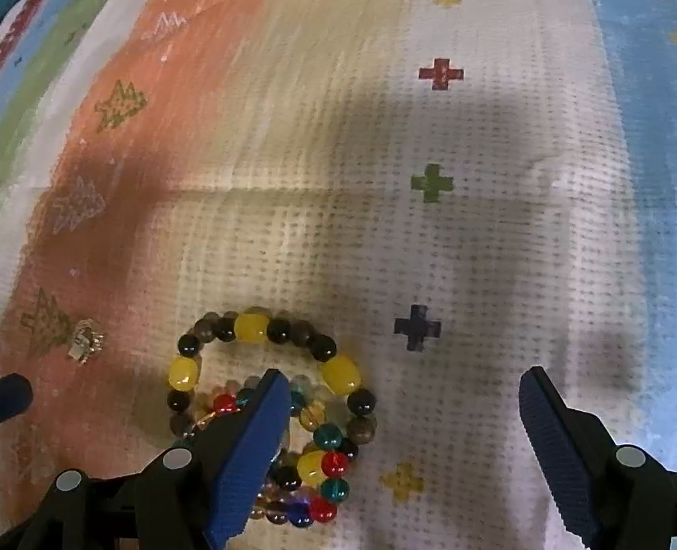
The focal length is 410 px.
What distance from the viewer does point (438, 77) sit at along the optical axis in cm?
16.5

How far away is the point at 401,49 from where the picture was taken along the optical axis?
0.17 metres

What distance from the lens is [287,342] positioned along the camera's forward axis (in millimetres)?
149

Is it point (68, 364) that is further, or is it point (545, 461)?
point (68, 364)

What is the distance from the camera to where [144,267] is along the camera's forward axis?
17.4 centimetres

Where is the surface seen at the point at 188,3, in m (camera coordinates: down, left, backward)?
(-0.187, 0.115, -0.230)

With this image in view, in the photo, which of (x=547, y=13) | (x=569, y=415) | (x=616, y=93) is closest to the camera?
(x=569, y=415)

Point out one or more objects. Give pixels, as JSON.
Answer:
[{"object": "bracelets", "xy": [341, 376]}]

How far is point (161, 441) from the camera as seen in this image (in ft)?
0.49

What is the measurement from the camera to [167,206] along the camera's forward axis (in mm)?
180

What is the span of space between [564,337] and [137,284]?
0.18 metres

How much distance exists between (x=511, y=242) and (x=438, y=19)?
12.6 cm

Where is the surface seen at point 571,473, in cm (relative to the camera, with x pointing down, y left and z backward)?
(4.3, -4.8, -7.0)

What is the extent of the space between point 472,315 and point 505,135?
2.96 inches

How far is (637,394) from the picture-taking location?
111 millimetres

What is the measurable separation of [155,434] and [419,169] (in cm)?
15.3

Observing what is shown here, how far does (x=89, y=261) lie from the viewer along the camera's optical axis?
0.598 feet

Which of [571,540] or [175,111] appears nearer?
[571,540]
